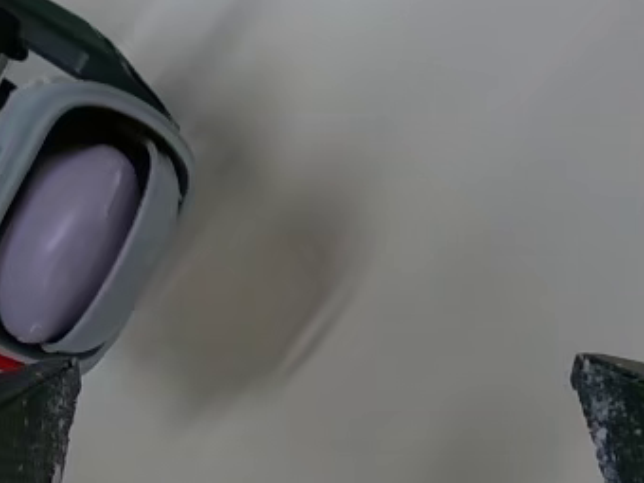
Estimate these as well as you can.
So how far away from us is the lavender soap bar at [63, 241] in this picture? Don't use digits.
sixteen centimetres
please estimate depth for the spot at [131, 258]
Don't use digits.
seventeen centimetres
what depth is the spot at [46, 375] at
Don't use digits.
nine centimetres
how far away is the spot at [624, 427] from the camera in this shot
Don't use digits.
nine centimetres
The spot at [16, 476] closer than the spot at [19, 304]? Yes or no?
yes
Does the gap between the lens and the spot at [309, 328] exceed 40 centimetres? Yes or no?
no
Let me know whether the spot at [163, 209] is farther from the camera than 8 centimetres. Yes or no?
yes
